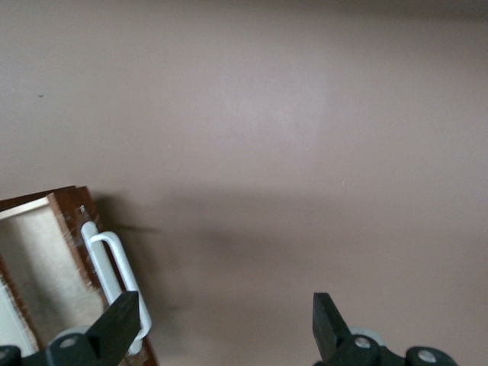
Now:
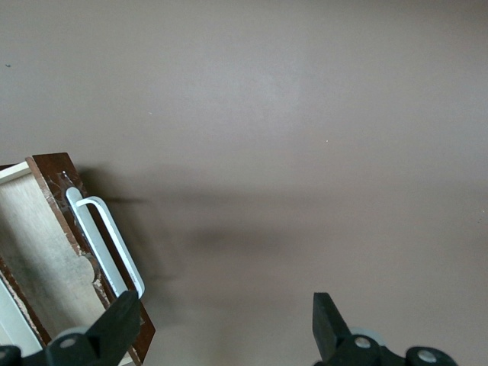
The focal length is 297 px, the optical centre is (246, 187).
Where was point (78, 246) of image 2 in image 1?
[89, 282]
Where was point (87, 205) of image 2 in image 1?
[100, 241]
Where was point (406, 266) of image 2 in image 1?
[420, 314]
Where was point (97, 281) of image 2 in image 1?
hidden
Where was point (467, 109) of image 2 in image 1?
out of view
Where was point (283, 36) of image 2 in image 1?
[303, 79]
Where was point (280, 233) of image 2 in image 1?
[290, 271]
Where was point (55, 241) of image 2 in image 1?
[68, 270]
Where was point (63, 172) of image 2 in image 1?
[81, 207]
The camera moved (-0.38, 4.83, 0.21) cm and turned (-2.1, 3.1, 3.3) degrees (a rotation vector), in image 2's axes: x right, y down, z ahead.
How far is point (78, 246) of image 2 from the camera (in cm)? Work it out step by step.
In image 1: (89, 282)
Lens distortion: small
Corrected for the turn = (89, 282) rotated by (2.1, -3.1, -3.3) degrees = (75, 282)
Disparity in y = 282 - 246 = 36 px
Pixels from centre = 282 - 187 = 95 px
Depth = (focal length * move down - pixels from centre * move ahead) / disparity = (297 * 4.83 - 95 * 0.21) / 36 = (1434.51 - 19.95) / 36 = 1414.56 / 36 = 39.3 cm
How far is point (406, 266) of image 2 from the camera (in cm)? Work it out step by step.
In image 1: (420, 314)
Lens distortion: small
Corrected for the turn = (420, 314) rotated by (2.1, -3.1, -3.3) degrees = (403, 289)
Disparity in y = 289 - 266 = 23 px
Pixels from centre = 289 - 187 = 102 px
Depth = (focal length * move down - pixels from centre * move ahead) / disparity = (297 * 4.83 - 102 * 0.21) / 23 = (1434.51 - 21.42) / 23 = 1413.09 / 23 = 61.4 cm
